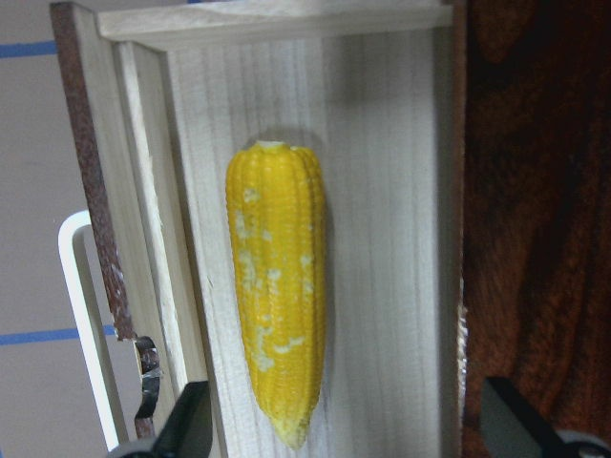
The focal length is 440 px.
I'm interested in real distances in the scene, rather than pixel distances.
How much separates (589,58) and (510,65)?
2.9 centimetres

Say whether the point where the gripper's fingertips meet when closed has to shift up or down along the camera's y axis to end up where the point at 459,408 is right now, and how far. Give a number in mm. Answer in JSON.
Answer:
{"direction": "down", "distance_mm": 20}

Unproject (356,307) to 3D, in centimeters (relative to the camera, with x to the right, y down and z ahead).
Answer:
(2.9, 4.6, 26.3)

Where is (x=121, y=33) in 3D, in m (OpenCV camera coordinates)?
(-0.075, -0.079, 0.178)

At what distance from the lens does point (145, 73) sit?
205 millimetres

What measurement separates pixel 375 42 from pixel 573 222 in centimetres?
12.9

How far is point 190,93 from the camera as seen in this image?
230 mm

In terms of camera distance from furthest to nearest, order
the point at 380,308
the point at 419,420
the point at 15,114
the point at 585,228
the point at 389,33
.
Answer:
the point at 15,114, the point at 419,420, the point at 380,308, the point at 389,33, the point at 585,228

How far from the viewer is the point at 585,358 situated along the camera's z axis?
0.19 meters

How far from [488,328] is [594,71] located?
0.344 ft

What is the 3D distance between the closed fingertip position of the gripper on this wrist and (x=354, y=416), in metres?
0.14

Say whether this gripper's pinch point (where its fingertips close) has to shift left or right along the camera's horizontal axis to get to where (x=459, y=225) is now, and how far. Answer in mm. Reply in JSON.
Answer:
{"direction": "right", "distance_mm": 46}

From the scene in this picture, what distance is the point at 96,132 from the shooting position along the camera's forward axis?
0.559 feet

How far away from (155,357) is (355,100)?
164mm

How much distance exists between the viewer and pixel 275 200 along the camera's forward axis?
0.20m

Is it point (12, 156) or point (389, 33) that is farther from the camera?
point (12, 156)

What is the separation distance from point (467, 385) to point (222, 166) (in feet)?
0.53

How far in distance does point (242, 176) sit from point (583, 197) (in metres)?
0.14

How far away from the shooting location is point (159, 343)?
215mm

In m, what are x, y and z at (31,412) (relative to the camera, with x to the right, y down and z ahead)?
(-0.257, 0.170, 0.411)

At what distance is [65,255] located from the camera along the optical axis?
21.3 centimetres

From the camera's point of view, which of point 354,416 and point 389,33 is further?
point 354,416

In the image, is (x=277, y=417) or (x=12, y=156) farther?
(x=12, y=156)

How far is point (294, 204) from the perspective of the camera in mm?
201

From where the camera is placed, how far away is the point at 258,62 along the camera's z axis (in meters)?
0.23

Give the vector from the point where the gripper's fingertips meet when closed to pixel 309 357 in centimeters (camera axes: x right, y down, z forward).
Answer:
(-1.2, 0.7, 6.7)

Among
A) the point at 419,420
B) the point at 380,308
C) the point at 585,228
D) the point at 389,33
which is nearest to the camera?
the point at 585,228
